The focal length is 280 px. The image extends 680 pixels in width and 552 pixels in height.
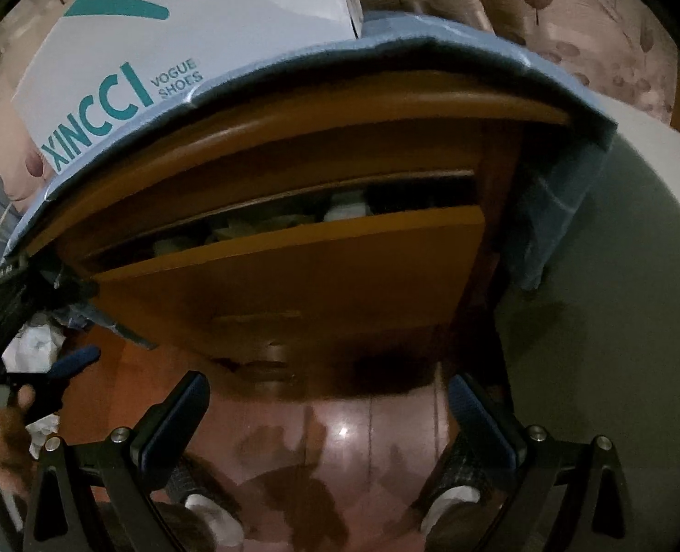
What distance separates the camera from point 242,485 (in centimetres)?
42.6

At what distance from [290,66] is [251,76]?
0.050 feet

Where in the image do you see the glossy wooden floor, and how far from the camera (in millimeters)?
(354, 439), 468 millimeters

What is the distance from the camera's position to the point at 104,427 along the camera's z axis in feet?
1.48

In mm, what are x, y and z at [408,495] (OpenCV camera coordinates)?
(130, 395, 392)

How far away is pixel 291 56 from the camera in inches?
3.19

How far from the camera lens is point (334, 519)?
38.3cm

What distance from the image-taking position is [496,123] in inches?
5.55

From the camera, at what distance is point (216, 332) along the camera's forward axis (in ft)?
1.09

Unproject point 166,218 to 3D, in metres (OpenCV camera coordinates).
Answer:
(-0.147, -0.051, 0.206)

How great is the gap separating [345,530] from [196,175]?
58.8 cm

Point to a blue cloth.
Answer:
[377, 48]

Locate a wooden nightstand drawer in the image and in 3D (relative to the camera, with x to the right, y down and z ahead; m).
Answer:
(294,264), at (-0.033, -0.008, 0.206)

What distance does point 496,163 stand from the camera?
0.551 ft

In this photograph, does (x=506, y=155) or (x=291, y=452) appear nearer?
(x=506, y=155)

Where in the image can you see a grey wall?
(607, 347)

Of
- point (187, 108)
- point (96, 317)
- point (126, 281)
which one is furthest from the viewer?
point (96, 317)

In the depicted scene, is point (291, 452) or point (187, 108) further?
point (291, 452)

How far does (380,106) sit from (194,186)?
143 millimetres

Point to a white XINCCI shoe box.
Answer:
(183, 39)

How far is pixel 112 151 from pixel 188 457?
61.4 cm

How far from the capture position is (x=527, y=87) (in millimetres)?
96
